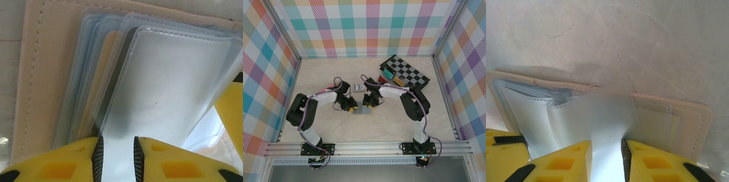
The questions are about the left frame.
the yellowish credit card located at (99,82) depth: 3.2 inches
horizontal and vertical gripper correction for the yellowish credit card located at (99,82): Left by 0.3 inches; up by 1.2 inches
